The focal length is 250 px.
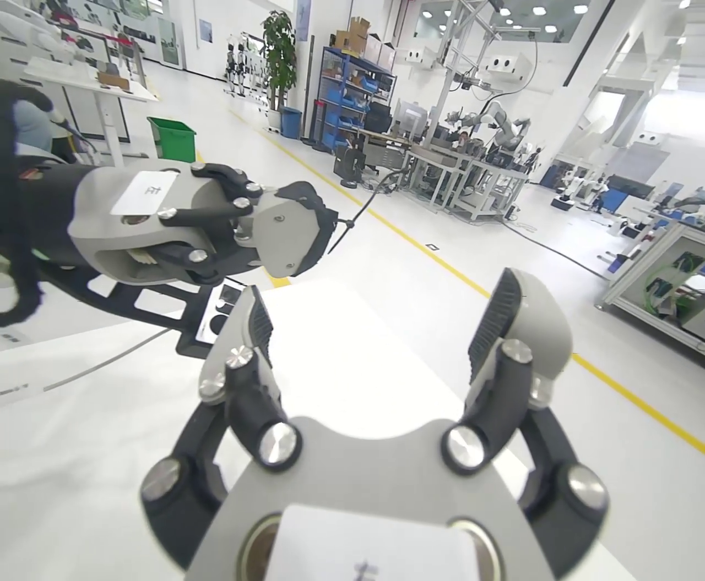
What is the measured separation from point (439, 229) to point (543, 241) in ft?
6.538

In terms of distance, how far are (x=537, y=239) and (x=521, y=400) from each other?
181.77 inches

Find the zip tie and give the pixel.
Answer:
(368, 204)

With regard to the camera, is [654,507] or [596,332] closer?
[654,507]

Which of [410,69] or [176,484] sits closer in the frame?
[176,484]

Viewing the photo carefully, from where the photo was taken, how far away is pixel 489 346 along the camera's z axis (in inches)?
3.39

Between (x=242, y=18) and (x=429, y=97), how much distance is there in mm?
4362

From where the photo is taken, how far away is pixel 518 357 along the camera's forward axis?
0.234ft

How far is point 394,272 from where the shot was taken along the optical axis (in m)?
1.948

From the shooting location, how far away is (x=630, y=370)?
67.30 inches

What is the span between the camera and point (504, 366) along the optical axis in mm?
71

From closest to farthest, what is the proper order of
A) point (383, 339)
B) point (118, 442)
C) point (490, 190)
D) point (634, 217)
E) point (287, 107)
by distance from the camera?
point (118, 442) < point (383, 339) < point (490, 190) < point (287, 107) < point (634, 217)

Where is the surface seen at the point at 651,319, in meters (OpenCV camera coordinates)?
(2.426, 0.421, 2.140)

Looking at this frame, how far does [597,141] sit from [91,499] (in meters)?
7.834

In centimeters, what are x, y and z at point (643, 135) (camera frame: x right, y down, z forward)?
(548.5, -276.5, 497.6)

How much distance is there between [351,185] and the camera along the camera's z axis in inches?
136.64

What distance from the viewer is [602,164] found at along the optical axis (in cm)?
536.1

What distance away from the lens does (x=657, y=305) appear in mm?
2170
